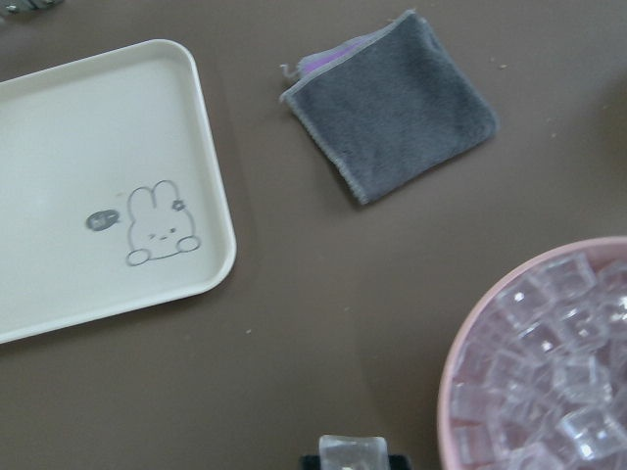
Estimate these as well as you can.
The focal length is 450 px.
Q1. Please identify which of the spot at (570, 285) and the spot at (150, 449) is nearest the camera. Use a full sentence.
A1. Between the spot at (150, 449) and the spot at (570, 285), the nearer to the camera turns out to be the spot at (570, 285).

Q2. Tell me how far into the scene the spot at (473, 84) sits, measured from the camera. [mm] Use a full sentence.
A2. The spot at (473, 84) is at a depth of 360 mm.

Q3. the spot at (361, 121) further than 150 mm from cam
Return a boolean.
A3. true

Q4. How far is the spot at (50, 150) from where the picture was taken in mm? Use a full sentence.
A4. The picture puts the spot at (50, 150) at a depth of 384 mm.

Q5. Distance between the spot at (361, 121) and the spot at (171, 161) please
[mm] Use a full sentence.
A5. Going straight from the spot at (361, 121) to the spot at (171, 161) covers 156 mm.

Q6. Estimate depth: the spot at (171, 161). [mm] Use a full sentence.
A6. In this image, the depth of the spot at (171, 161) is roughly 370 mm.

